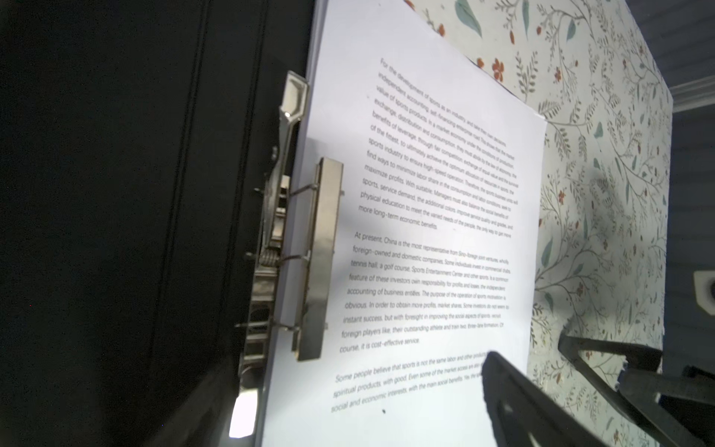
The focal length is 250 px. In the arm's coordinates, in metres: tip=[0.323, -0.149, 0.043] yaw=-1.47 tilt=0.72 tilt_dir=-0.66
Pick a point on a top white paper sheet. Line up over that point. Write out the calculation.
Top white paper sheet: at (410, 247)
Spot straight below the gripper: (326, 343)
Offset right in the image: about 0.052 m
Offset up in the image: about 0.039 m
Image right, in the arm's axes = (cos(yaw), sin(yaw)) = (cos(-1.47), sin(-1.47)) = (0.101, -0.995)
Image up, in the arm's axes = (-sin(yaw), cos(yaw)) = (0.995, 0.101)
Move = offset right * image right + offset up * image up = 0.052 * (0.101, -0.995) + 0.039 * (0.995, 0.101) = (0.044, -0.048) m
New position = tip + move = (0.323, -0.149) + (0.044, -0.048) = (0.367, -0.197) m
Length of the move = sqrt(0.044^2 + (-0.048)^2) = 0.065 m
Lined up before moving (within 0.02 m)? 0.065 >= 0.02, so no
